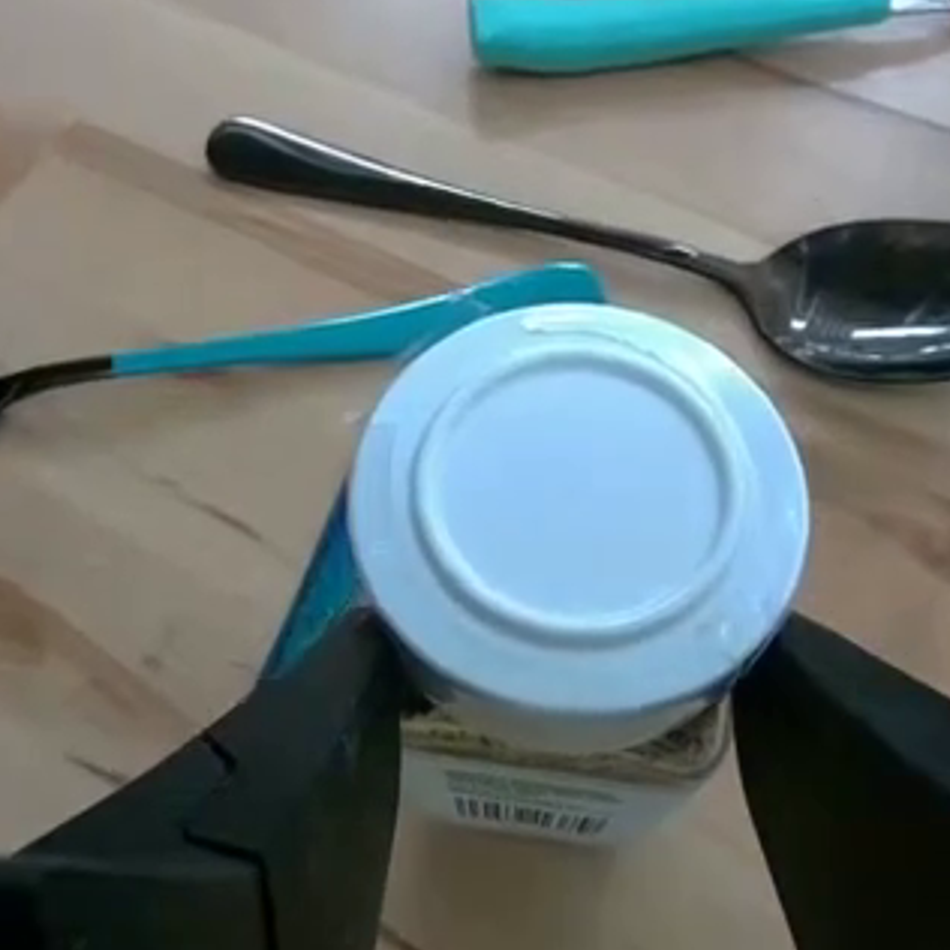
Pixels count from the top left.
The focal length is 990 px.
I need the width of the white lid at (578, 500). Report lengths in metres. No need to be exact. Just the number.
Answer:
0.04
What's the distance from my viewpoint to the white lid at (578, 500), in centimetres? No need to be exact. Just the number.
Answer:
9
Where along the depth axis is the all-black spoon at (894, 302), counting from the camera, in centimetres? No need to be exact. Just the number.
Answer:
20
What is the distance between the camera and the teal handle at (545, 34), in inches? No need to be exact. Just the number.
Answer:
10
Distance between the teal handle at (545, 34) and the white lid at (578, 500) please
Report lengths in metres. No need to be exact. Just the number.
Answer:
0.19
